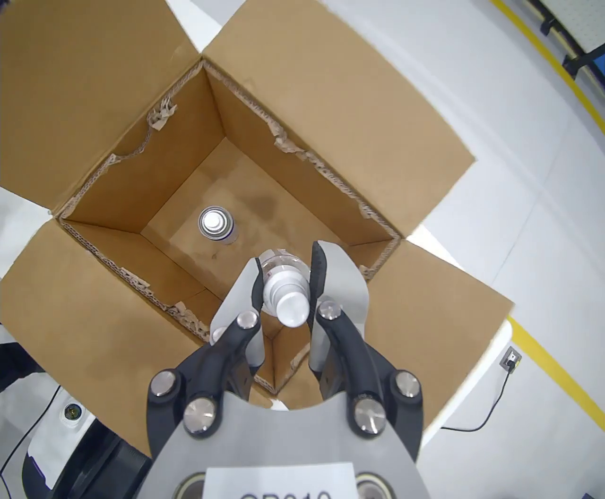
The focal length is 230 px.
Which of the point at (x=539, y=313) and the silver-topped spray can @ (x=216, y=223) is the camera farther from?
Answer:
The point at (x=539, y=313).
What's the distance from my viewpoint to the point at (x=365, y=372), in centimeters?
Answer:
Roughly 6.6 cm.
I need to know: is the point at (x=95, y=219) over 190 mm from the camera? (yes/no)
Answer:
Yes.
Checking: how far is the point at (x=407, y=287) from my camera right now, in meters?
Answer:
Roughly 0.258 m.
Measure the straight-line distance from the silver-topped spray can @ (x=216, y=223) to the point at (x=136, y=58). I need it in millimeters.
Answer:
Roughly 177 mm.
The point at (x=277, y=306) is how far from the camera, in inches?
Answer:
Roughly 3.7 in.
